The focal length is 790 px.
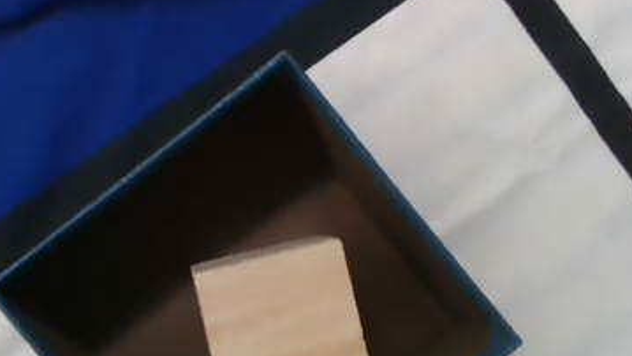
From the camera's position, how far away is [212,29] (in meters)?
0.37

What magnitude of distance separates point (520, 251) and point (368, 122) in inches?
3.75

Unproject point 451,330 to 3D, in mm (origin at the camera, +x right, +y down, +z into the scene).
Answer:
(61, 69, 371)

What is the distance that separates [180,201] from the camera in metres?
0.36

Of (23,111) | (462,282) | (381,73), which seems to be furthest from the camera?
(381,73)

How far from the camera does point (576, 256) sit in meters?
0.40

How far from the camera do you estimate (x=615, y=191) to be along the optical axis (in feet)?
1.32

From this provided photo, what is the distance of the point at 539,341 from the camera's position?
39.3 cm

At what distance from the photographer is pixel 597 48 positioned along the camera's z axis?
405 mm

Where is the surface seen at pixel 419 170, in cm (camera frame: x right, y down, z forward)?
(4.9, -0.4, 38.7)

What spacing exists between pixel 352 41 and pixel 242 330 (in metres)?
0.15

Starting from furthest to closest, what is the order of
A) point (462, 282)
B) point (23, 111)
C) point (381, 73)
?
point (381, 73) > point (23, 111) > point (462, 282)

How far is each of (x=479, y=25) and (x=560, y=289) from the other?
133 millimetres

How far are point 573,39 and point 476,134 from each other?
0.07 metres

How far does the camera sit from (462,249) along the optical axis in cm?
38.9

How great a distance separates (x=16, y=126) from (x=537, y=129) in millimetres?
247

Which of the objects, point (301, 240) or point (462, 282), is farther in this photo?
point (301, 240)

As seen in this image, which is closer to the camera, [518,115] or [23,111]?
[23,111]

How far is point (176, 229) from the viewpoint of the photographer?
36.2 centimetres

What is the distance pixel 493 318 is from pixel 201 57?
0.17 meters

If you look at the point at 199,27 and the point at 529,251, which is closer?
the point at 199,27

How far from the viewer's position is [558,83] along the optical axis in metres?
0.40

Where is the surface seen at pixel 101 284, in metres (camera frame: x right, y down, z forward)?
(-0.098, 0.049, 0.355)
